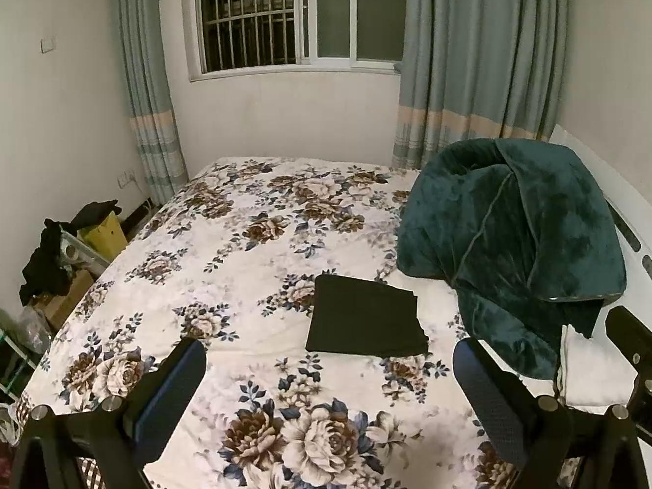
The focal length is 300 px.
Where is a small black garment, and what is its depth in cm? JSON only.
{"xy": [365, 322], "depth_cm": 64.7}
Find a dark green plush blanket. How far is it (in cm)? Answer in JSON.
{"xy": [517, 251], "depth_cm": 63.6}
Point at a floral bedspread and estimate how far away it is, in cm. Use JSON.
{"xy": [247, 261], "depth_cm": 79.3}
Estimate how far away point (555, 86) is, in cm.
84.8
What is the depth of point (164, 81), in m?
1.212
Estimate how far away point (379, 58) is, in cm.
113.5
